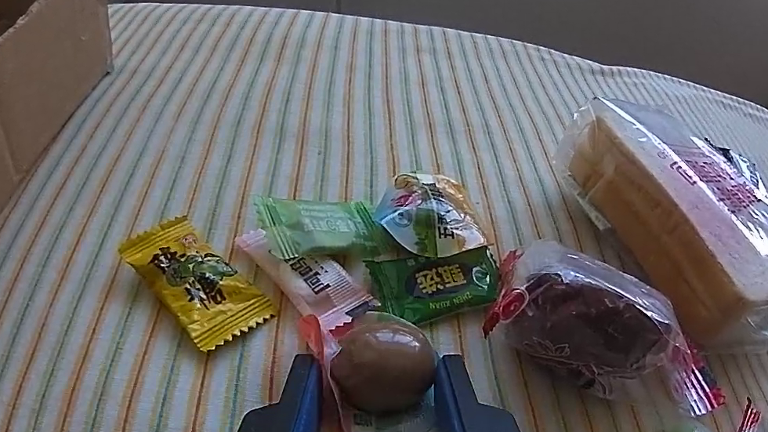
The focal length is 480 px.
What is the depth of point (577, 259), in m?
0.13
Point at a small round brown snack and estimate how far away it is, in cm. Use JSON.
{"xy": [385, 362], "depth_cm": 11.6}
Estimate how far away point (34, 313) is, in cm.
12.0
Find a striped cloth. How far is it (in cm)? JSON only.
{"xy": [55, 376], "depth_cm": 10.9}
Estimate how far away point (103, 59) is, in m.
0.20
